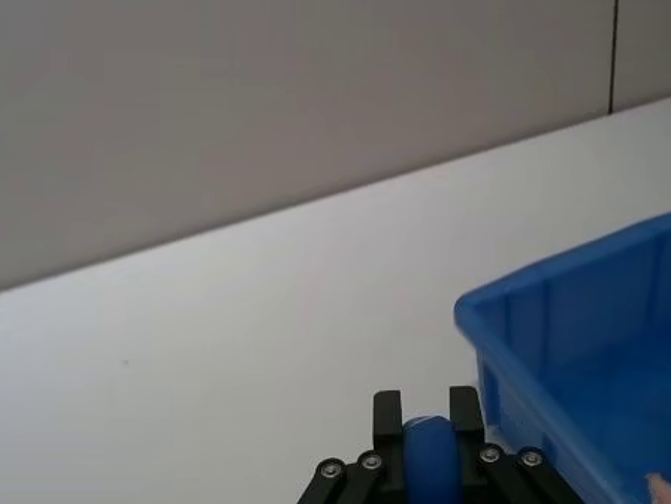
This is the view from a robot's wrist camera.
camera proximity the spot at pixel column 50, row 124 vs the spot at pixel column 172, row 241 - The spot at pixel column 50, row 124.
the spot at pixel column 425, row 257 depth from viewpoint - 433 millimetres.
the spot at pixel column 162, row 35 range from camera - 433 millimetres.
